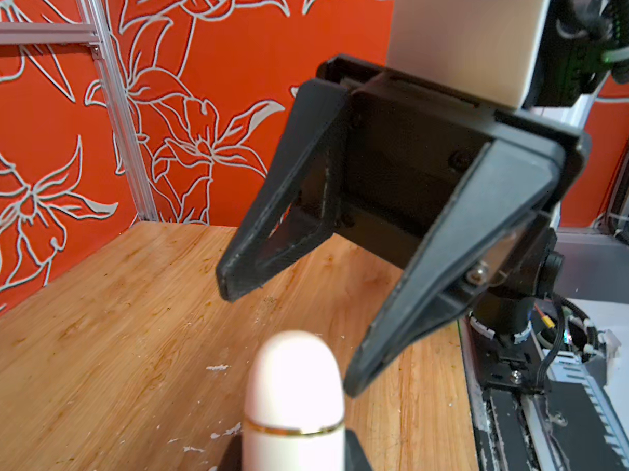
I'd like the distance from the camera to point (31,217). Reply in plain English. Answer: It's about 62.2 cm away.
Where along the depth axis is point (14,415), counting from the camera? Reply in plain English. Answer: 37.8 cm, roughly.
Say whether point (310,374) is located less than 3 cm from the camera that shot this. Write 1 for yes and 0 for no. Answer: 0
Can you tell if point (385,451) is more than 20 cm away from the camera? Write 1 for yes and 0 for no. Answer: 1
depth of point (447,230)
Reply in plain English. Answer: The camera is 10.0 cm from point (447,230).
